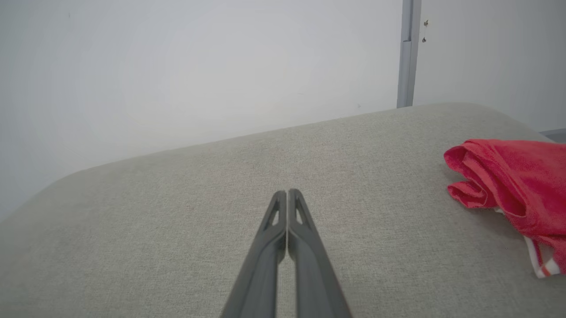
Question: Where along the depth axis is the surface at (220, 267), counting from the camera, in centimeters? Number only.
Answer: 22.3

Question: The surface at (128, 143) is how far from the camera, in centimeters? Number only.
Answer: 65.7

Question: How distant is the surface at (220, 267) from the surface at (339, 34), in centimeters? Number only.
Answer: 55.4

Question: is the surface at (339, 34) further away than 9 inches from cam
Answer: Yes

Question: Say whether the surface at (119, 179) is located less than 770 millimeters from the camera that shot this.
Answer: Yes

